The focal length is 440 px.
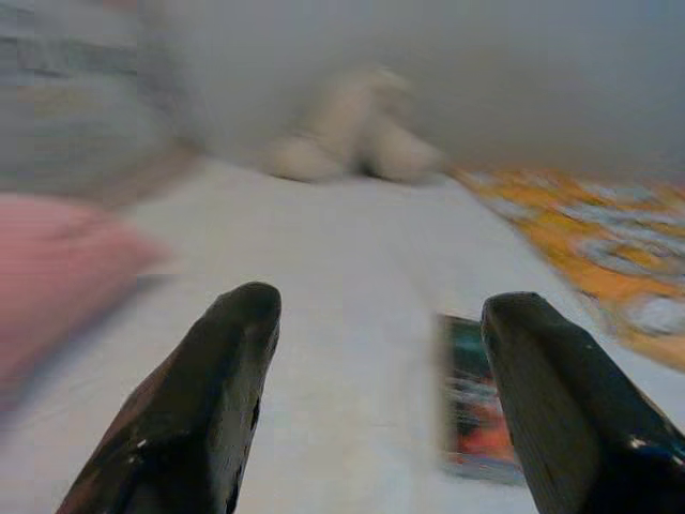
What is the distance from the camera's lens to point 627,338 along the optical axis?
1.713ft

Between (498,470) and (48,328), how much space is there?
1.182ft

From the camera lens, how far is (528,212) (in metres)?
0.97

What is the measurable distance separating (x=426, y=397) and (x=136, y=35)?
3.379 feet

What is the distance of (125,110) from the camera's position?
92.5cm

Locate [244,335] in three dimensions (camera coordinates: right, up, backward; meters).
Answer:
(-0.018, -0.013, -0.077)

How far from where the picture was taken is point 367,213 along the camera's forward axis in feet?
2.96

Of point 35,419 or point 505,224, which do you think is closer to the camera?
point 35,419

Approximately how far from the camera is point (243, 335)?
77 millimetres

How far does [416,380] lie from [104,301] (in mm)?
309

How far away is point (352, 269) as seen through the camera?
65.8 cm

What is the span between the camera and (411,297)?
58.5 cm

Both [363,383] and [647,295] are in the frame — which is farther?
[647,295]

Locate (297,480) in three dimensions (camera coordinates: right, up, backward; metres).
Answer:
(-0.035, -0.158, -0.315)

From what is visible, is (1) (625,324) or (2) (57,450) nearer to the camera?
(2) (57,450)

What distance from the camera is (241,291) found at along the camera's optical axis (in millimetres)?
97

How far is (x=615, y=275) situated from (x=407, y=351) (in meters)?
0.41

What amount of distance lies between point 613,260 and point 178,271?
2.255 ft

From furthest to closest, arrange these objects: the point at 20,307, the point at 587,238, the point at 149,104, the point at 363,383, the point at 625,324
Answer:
1. the point at 149,104
2. the point at 587,238
3. the point at 625,324
4. the point at 363,383
5. the point at 20,307

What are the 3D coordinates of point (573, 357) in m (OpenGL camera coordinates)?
(0.037, -0.016, -0.071)

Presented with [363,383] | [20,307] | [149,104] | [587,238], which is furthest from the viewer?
[149,104]

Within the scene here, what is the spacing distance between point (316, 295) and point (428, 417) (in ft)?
0.79

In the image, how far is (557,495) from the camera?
0.07 metres
